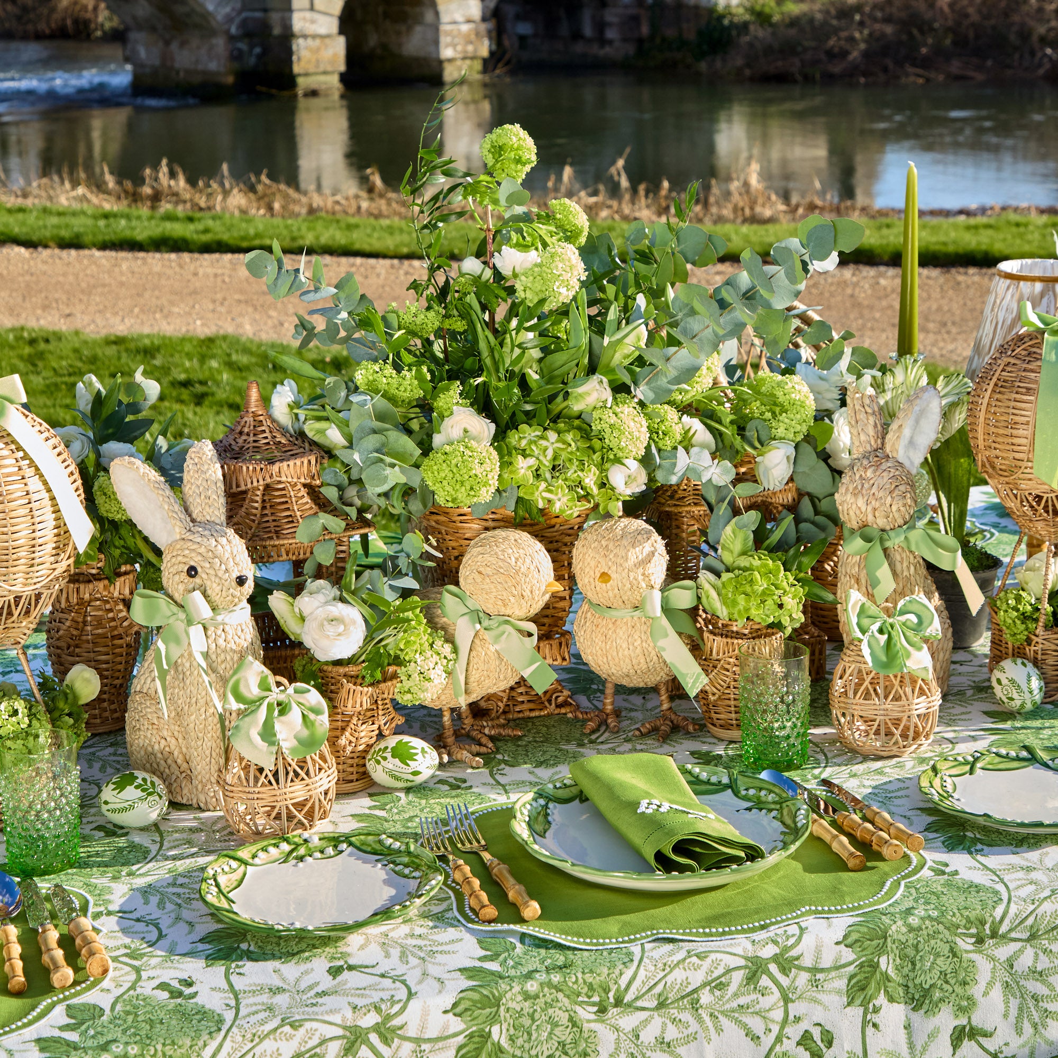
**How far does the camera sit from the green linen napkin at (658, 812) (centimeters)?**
182.9 cm

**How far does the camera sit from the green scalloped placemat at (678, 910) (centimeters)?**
177.8 cm

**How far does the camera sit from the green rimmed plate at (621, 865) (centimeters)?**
182.5 cm

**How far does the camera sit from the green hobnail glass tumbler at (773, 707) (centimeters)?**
203.2 cm

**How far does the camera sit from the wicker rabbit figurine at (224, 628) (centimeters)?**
198.9 cm

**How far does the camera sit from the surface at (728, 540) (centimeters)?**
214.7 cm

